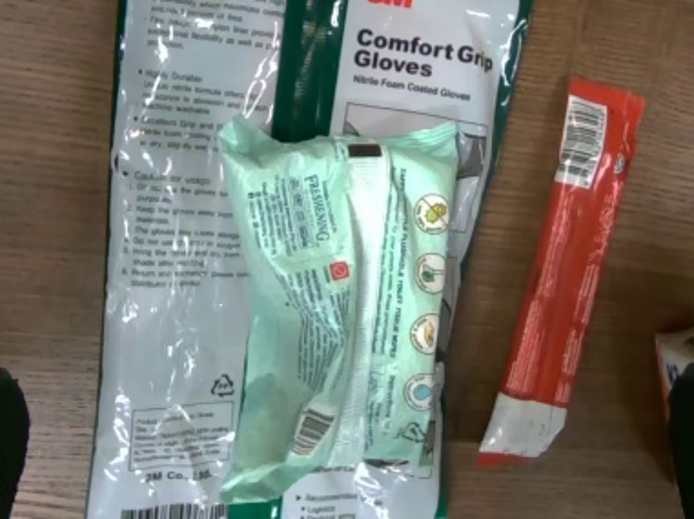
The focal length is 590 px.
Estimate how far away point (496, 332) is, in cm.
23.5
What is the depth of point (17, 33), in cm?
20.0
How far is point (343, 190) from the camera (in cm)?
18.0
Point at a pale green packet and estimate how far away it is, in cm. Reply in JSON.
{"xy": [337, 197], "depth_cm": 18.0}
